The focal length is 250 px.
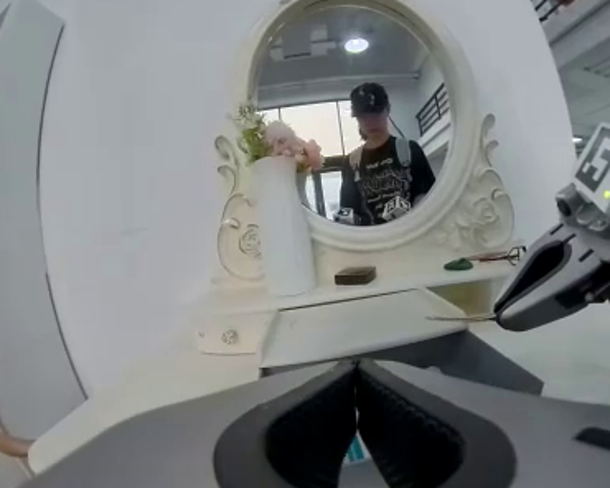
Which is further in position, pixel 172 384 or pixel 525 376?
pixel 172 384

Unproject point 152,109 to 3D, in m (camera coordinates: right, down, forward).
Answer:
(-0.378, -0.318, 0.532)

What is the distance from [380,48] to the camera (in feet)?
1.549

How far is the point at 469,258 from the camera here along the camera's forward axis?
17.23 inches

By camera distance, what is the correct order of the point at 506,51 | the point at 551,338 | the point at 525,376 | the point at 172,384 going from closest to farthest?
1. the point at 525,376
2. the point at 551,338
3. the point at 172,384
4. the point at 506,51

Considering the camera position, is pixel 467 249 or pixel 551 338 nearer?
pixel 551 338

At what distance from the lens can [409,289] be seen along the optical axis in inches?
14.72

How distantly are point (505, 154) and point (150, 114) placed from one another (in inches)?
33.74

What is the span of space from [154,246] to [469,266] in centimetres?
67.8

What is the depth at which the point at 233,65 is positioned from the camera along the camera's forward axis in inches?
18.86

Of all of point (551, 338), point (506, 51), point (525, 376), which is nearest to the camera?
point (525, 376)

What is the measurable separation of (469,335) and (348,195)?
0.370 metres

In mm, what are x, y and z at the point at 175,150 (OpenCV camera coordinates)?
(-296, -206, 529)

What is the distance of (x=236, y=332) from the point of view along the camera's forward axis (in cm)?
40.5

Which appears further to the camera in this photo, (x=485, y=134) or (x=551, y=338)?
(x=485, y=134)

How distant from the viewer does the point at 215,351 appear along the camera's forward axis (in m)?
0.418

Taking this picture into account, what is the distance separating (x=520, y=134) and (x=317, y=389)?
71.6 cm

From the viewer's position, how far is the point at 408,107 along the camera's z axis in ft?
1.579

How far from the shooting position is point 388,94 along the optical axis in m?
0.485

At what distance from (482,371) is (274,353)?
226 millimetres

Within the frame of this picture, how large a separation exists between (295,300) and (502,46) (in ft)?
2.673

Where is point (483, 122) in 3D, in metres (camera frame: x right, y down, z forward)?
(0.380, -0.273, 0.421)

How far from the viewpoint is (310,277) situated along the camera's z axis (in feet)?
1.417
